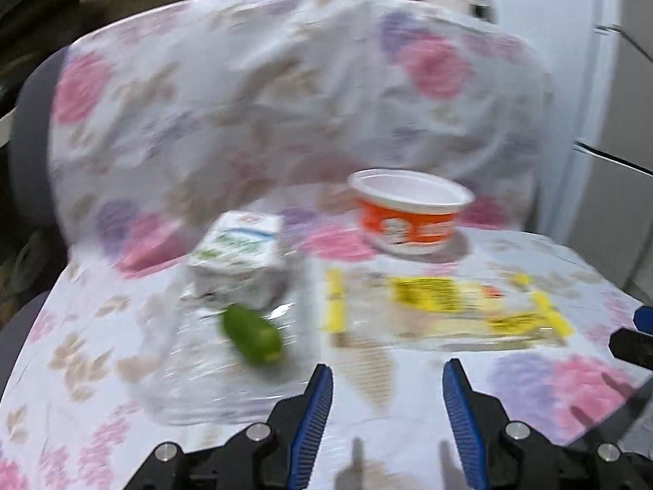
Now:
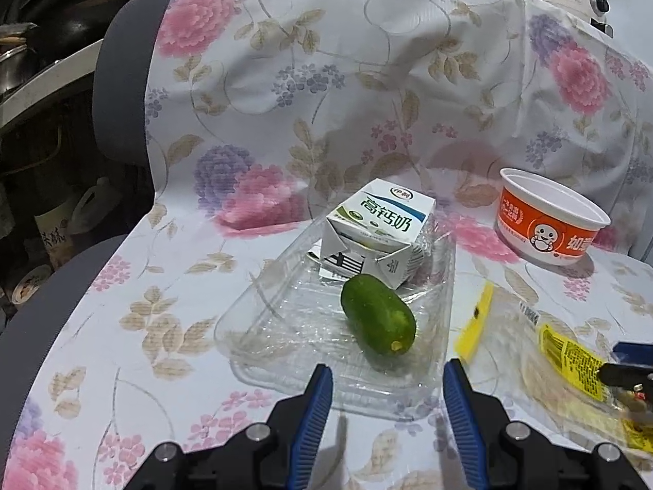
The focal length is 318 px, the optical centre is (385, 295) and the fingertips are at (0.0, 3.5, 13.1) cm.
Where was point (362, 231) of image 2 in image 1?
[220, 267]
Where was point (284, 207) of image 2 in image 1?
[167, 245]
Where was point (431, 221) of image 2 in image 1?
[276, 238]
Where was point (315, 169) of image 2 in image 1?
[186, 208]
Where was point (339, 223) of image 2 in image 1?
[199, 266]
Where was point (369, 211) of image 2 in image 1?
[224, 245]
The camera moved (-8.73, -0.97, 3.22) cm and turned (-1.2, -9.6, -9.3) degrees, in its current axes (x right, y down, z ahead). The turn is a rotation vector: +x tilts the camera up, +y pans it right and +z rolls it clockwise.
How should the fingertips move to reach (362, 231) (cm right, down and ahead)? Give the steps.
In image 1: (220, 267)
Lens distortion: too large to triangulate
Depth ≈ 21.9 cm
Right of the camera = (x − centre x) × depth ÷ focal length = (362 − 385) × 21.9 ÷ 318 = -1.6 cm
Down from the camera = (y − centre y) × depth ÷ focal length = (231 − 295) × 21.9 ÷ 318 = -4.4 cm
From the fingertips = (right, down, depth) − fingertips = (-1.6, -4.4, 21.9) − (0.0, 3.5, 13.1) = (-1.6, -7.9, 8.8) cm
Is that point where the fingertips would close? no
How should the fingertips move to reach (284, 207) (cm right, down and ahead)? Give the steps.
In image 1: (167, 245)
Lens distortion: too large to triangulate
Depth ≈ 32.7 cm
Right of the camera ≈ -11.1 cm
Down from the camera ≈ -9.7 cm
From the fingertips = (right, down, depth) − fingertips = (-11.1, -9.7, 32.7) − (0.0, 3.5, 13.1) = (-11.1, -13.2, 19.6) cm
Is that point where the fingertips would close? no
